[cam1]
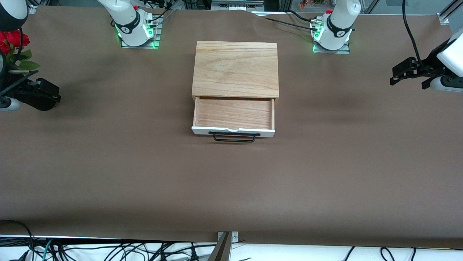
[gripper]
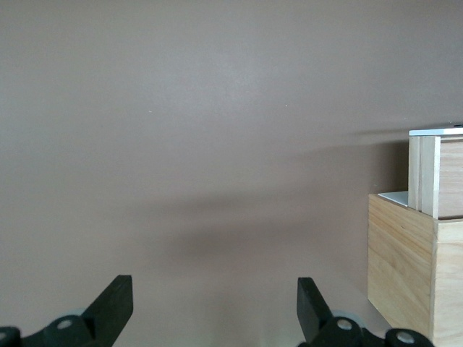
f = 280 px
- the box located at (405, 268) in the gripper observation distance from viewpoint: 50.4 cm
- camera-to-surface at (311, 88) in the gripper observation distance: 57.1 cm
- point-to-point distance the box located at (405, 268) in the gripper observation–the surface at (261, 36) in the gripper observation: 51.3 cm
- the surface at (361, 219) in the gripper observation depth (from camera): 62.9 cm
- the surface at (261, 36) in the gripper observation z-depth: 54.7 cm
